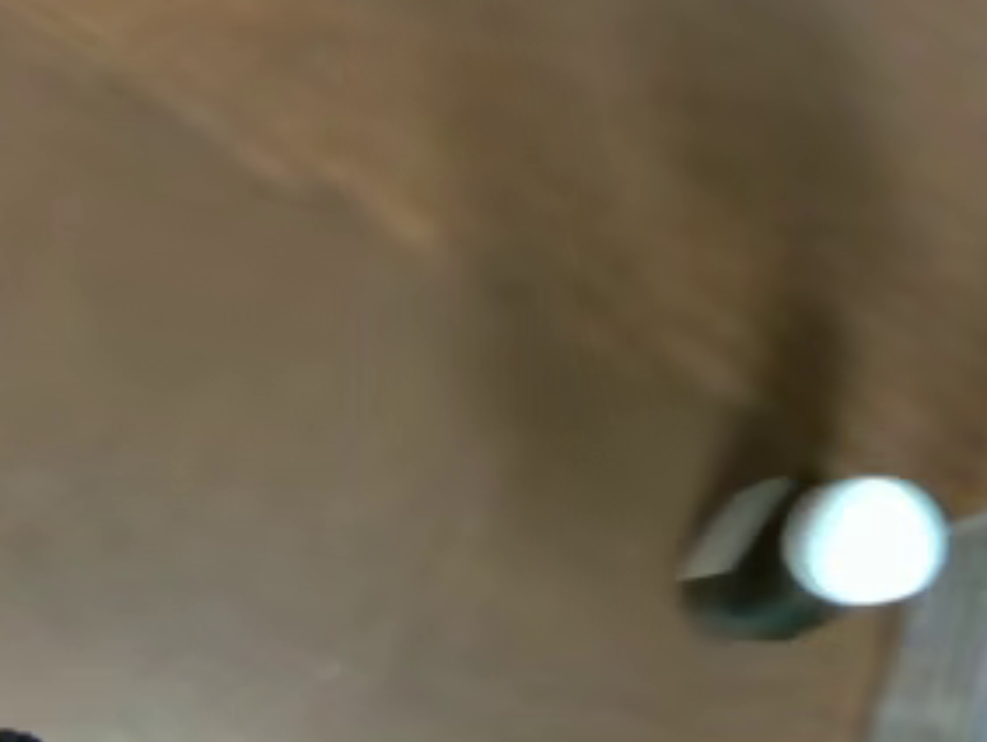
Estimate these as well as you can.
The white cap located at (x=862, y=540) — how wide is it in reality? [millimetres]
38 millimeters
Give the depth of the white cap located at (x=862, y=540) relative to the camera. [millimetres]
268 millimeters
